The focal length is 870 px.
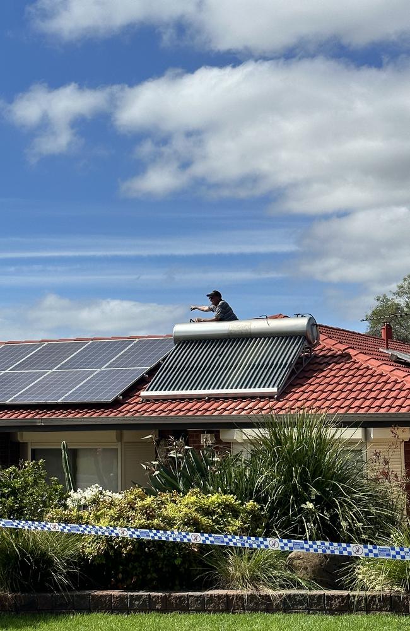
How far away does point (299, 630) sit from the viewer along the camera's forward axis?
9.08 metres

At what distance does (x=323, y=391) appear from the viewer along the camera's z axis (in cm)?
1723

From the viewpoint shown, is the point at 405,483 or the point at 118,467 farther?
the point at 118,467

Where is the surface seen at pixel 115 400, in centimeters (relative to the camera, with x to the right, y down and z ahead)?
(-189, 178, 1833)

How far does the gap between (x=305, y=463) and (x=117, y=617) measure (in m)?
3.55

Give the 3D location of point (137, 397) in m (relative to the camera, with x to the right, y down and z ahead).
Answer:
(-1.43, 1.75, 18.53)

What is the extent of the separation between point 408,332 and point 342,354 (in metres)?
43.9

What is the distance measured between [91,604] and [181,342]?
34.0 ft

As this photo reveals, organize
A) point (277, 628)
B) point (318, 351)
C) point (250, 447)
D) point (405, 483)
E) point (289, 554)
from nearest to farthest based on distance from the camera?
1. point (277, 628)
2. point (289, 554)
3. point (405, 483)
4. point (250, 447)
5. point (318, 351)

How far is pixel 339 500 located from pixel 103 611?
3538 millimetres

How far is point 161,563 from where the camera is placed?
1075 centimetres

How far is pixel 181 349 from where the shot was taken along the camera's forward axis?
784 inches

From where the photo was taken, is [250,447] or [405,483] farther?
[250,447]

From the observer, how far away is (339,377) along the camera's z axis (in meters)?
17.9

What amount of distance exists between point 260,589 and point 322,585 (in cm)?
89

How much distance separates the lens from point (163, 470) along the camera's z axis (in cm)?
1326

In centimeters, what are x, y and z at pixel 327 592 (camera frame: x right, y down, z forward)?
(141, 320, 1005)

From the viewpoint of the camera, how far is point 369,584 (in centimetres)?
1017

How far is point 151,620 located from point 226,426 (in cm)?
711

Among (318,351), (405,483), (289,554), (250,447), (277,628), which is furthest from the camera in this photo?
(318,351)

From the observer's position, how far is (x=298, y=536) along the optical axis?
37.8 ft

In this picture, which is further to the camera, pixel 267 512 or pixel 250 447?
pixel 250 447

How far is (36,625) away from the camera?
9.73m
